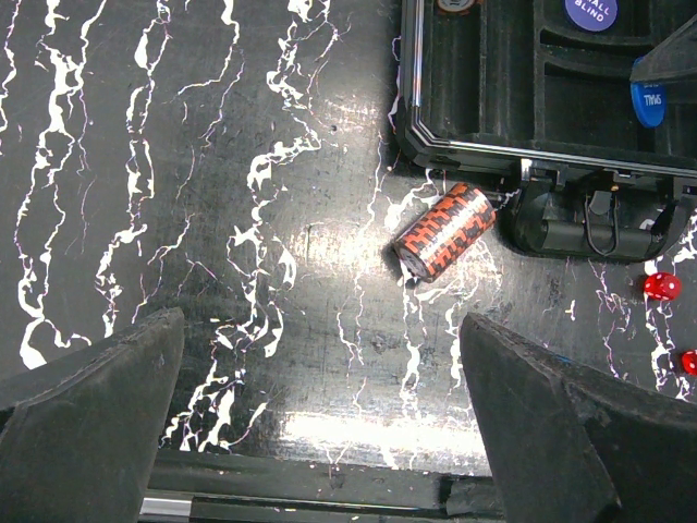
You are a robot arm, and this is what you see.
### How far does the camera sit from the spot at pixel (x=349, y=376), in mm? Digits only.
343

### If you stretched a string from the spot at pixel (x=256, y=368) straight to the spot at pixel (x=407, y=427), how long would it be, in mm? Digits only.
119

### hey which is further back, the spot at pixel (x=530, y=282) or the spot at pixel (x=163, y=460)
spot at pixel (x=530, y=282)

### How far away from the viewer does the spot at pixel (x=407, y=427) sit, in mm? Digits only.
345

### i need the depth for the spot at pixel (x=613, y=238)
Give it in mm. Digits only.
365

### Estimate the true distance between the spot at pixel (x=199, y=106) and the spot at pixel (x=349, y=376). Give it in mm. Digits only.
229

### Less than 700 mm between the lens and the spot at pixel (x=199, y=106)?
Yep.

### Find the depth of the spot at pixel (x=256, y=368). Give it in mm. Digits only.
332

